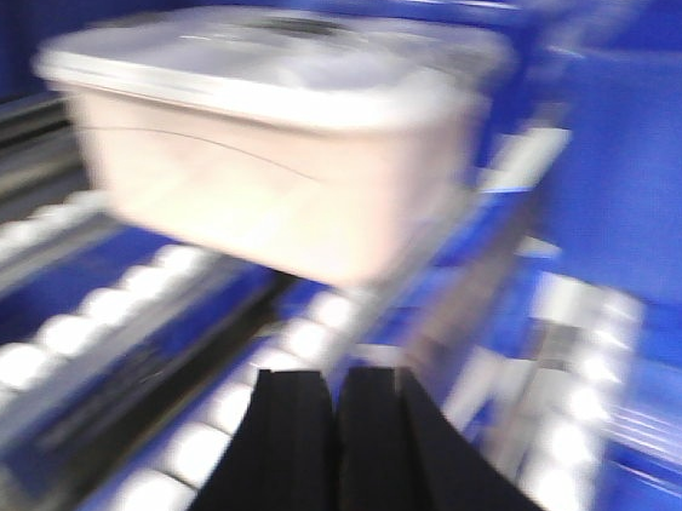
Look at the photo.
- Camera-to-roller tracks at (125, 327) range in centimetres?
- 41.5 centimetres
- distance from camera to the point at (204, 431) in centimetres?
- 33.2 centimetres
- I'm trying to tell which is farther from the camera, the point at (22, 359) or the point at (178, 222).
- the point at (178, 222)
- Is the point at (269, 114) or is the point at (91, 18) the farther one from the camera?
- the point at (91, 18)
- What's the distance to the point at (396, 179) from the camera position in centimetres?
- 36.0 centimetres
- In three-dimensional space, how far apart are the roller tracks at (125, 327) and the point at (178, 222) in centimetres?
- 8.5 centimetres
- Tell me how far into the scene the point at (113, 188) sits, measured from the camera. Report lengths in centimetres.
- 46.3 centimetres
